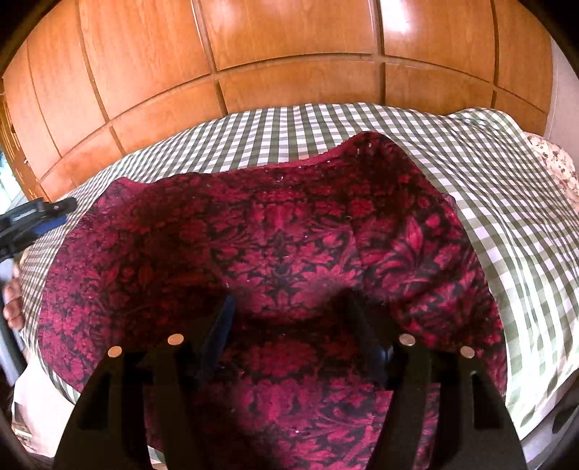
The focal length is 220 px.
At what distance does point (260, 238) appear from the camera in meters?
0.132

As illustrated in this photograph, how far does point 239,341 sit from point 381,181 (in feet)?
0.433

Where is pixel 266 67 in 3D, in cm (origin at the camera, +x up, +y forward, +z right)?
(39.2, 39.2, -5.4)

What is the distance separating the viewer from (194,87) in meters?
0.416

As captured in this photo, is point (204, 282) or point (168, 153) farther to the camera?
point (168, 153)

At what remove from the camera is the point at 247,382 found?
0.282 ft

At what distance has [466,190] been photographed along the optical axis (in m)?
0.205

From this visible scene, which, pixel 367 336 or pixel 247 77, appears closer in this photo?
pixel 367 336

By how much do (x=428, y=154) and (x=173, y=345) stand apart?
37.2cm

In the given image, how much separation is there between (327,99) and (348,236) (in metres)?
0.470

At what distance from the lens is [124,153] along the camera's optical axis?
0.522 m

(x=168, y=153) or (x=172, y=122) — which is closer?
(x=168, y=153)

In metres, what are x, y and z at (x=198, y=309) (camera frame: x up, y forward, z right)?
(-0.038, 0.113, -0.050)

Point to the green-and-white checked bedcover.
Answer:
(489, 188)

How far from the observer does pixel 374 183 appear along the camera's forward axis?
14.4 cm

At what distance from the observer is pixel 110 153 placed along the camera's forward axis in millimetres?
509

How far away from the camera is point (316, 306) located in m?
0.116

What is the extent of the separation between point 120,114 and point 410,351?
757mm
